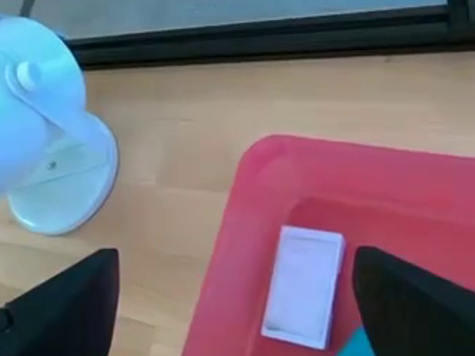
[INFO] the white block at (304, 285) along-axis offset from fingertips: 12.1 centimetres
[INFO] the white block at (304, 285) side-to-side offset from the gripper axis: 4.7 centimetres right
